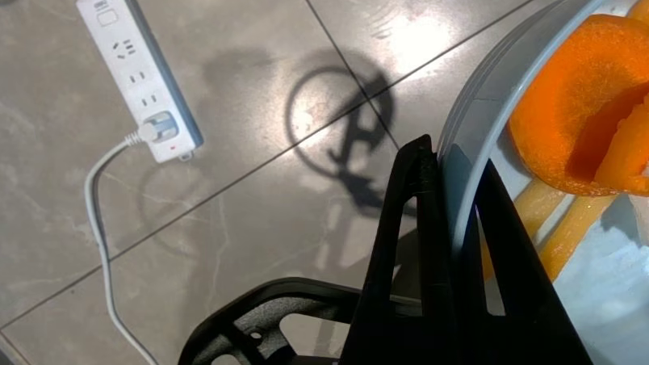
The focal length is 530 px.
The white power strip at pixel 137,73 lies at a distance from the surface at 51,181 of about 199 mm.
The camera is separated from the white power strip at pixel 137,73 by 670 mm.
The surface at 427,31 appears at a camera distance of 666 mm.
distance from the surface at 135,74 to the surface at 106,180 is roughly 156 mm
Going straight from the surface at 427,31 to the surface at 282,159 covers 255 mm.
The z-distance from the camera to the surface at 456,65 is 674 mm.
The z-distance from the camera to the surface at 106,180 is 736 mm.
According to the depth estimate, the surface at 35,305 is 786 mm from the camera.
